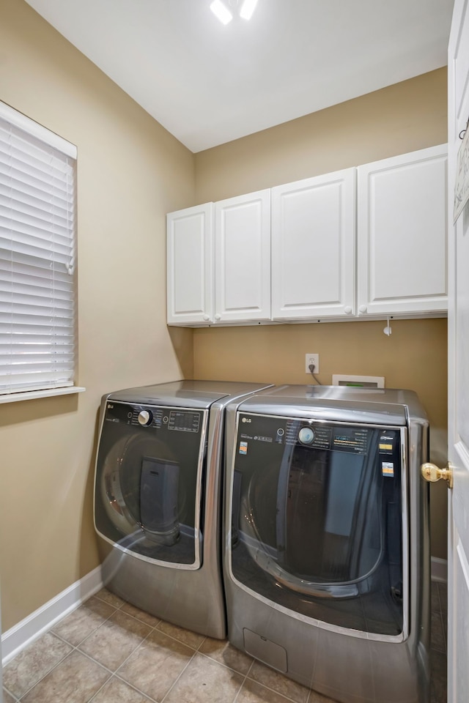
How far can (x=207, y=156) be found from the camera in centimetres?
244

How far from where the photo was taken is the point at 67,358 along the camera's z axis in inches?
63.3

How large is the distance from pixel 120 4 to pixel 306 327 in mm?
1800

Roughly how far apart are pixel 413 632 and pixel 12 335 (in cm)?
183

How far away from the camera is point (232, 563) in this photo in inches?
50.4

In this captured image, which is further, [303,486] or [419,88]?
[419,88]

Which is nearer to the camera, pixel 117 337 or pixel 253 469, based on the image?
pixel 253 469

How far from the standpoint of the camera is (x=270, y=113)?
2.05m

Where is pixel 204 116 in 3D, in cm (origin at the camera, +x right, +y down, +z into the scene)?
(-19, -153, 209)

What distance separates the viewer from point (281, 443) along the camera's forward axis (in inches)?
47.9

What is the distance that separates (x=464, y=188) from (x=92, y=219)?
1661mm

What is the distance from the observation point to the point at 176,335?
91.9 inches

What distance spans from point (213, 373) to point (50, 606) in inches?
60.8

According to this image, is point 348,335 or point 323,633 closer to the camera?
point 323,633

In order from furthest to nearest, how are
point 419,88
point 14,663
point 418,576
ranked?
point 419,88 → point 14,663 → point 418,576

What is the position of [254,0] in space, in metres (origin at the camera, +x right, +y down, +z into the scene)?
(0.08, -1.46, 1.33)

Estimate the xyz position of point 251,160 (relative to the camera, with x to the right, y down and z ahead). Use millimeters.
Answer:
(121, -1345, 2248)

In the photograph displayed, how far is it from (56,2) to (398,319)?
2.20m

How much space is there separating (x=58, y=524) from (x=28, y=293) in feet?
3.60

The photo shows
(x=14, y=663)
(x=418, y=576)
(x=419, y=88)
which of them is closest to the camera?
(x=418, y=576)

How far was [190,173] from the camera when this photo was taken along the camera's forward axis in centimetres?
246

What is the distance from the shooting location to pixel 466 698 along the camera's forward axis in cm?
63

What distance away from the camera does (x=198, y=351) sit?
250cm
